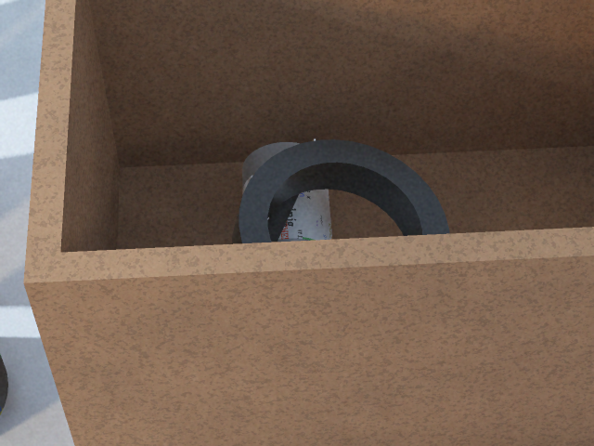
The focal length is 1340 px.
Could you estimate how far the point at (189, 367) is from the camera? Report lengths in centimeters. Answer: about 57.5 cm
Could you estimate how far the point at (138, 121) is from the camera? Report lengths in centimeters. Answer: about 72.9 cm
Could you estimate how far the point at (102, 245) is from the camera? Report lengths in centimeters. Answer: about 66.2 cm
